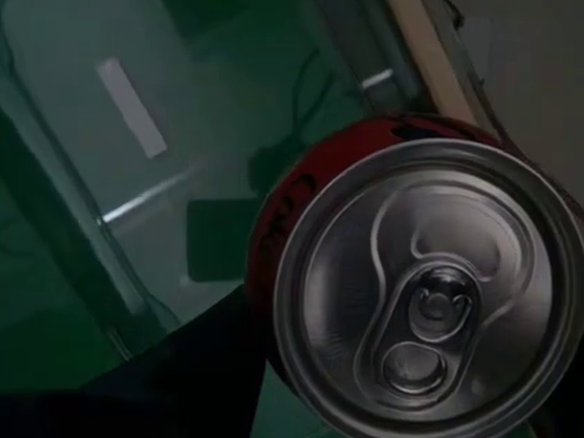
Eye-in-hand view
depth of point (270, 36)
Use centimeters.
It's 18.6 cm away.
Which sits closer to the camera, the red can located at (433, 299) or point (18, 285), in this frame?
The red can located at (433, 299), I think.
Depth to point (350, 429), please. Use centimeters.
It's about 7.4 cm away.
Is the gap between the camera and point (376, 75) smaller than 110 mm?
No
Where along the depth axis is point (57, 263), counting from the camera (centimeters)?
The camera is 19.7 cm from point (57, 263).
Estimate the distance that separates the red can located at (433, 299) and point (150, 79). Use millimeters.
156 mm
